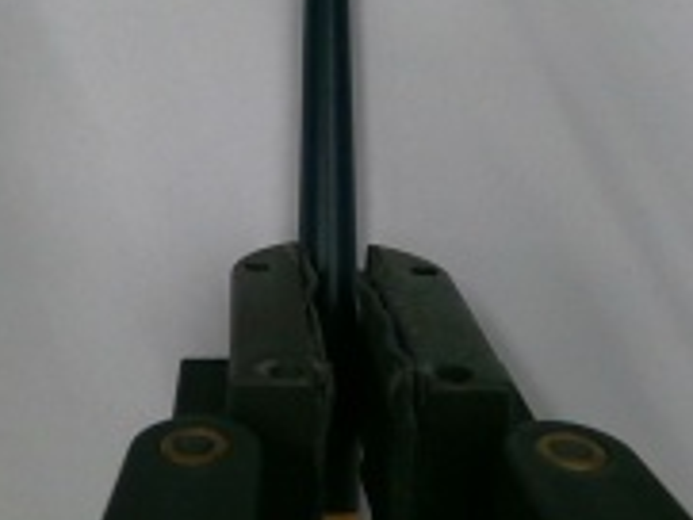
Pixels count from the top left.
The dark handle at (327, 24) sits 4.7 in from the camera.
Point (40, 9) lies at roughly 4.6 in from the camera.
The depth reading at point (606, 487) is 2.5 in.
